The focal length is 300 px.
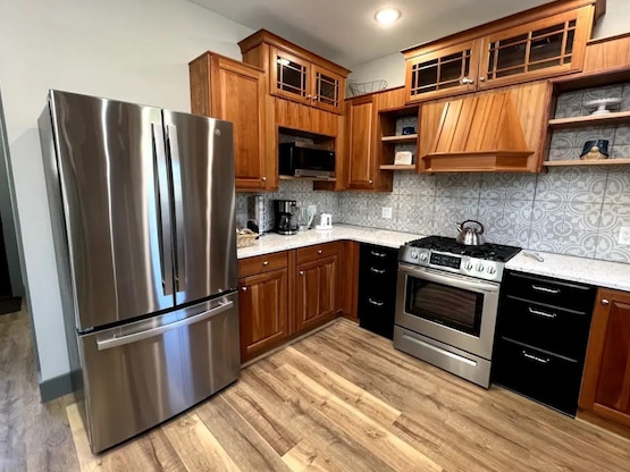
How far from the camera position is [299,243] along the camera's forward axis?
8.46 ft

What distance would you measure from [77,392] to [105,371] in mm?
470

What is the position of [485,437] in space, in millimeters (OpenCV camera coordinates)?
(999, 1176, 1719)

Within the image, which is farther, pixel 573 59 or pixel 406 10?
pixel 406 10

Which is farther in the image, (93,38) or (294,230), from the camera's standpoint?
(294,230)

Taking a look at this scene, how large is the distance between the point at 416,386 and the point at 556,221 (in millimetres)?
1661

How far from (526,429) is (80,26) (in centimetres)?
372

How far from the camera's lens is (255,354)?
97.9 inches

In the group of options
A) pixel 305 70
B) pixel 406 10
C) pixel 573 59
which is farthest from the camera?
pixel 305 70

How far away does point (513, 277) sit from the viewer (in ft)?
6.36

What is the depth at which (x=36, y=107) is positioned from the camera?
1838 mm

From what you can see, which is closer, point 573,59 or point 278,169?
point 573,59

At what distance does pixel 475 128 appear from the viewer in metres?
2.21

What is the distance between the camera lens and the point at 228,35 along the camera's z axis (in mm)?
2592

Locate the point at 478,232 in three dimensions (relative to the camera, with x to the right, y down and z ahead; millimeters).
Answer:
(1421, -36, 2515)

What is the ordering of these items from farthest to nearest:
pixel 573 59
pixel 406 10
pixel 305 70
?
pixel 305 70 > pixel 406 10 > pixel 573 59

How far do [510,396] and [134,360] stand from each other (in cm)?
242

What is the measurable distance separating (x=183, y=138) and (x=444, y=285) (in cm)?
205

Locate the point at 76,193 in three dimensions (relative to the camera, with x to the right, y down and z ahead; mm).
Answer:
(-1109, -200, 1436)

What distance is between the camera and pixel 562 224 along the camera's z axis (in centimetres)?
220

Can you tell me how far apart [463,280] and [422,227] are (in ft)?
3.32

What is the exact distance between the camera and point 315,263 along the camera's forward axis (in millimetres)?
2744

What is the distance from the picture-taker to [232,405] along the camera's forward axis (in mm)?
2003
